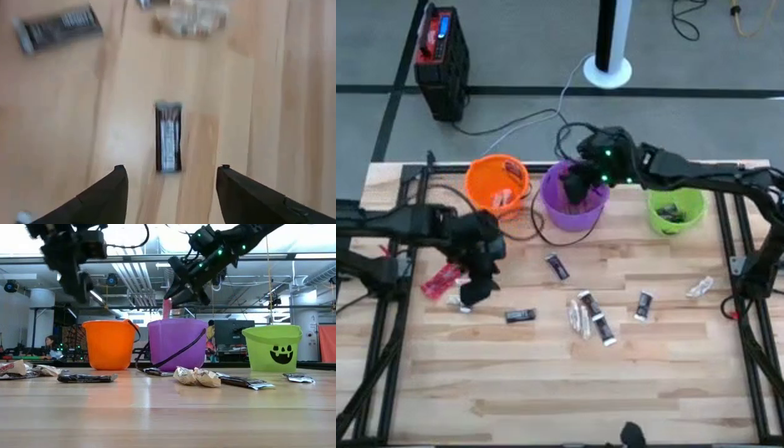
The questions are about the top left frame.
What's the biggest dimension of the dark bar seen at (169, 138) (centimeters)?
7.9 cm
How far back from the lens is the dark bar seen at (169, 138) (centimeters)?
26.3 cm
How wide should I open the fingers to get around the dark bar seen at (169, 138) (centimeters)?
2.9 cm
